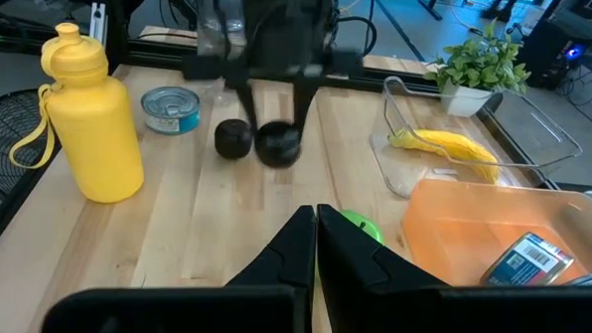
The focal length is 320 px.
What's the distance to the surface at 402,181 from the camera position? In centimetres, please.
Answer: approximately 49.3 cm
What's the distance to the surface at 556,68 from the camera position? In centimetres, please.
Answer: approximately 286.9 cm
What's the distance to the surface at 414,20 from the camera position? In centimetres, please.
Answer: approximately 384.7 cm
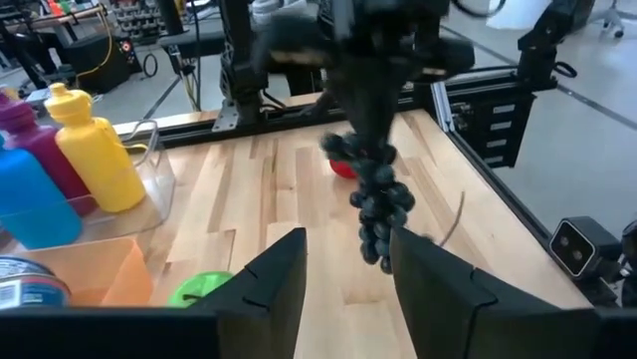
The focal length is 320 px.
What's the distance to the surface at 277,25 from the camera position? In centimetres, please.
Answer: approximately 22.0 cm
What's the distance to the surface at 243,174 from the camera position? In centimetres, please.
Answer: approximately 56.2 cm
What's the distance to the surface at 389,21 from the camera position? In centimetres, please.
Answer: approximately 24.9 cm
